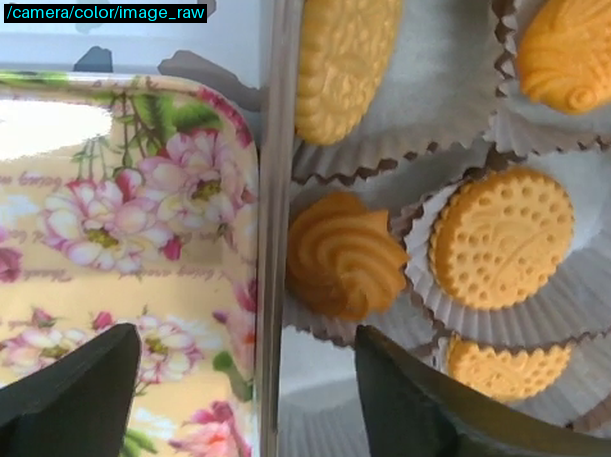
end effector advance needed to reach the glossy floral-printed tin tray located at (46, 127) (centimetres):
4
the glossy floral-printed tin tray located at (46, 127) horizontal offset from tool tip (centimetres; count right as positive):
-6
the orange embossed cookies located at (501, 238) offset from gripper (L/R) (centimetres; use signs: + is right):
8
